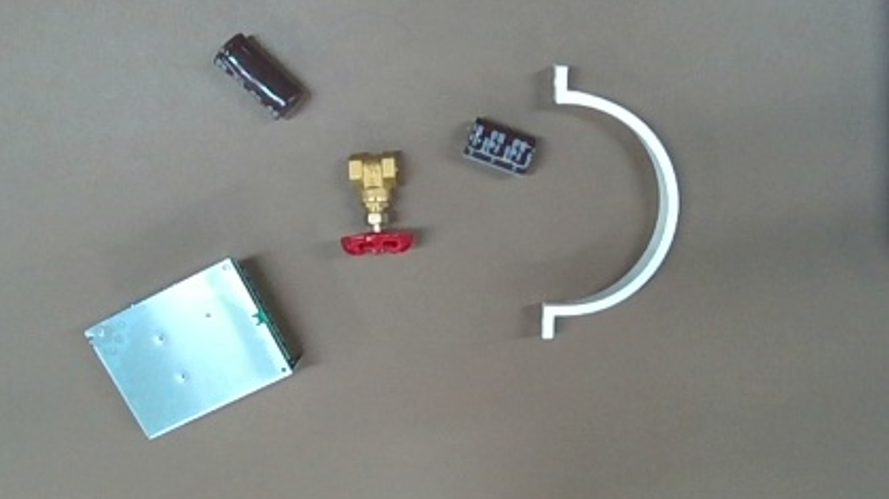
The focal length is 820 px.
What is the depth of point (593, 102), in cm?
57.2
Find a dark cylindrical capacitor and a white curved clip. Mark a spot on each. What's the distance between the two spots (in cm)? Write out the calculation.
Dark cylindrical capacitor: pixel (244, 60), depth ≈ 58.0 cm
White curved clip: pixel (667, 187), depth ≈ 57.9 cm
Difference in the image plane ≈ 31.2 cm
Depth difference = 58.0 − 57.9 = 0.1 cm
Total distance = √(difference in the image plane² + depth difference²) = √(31.2² + 0.1²) = 31.2 cm
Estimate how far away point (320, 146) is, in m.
0.615
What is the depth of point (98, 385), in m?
0.667
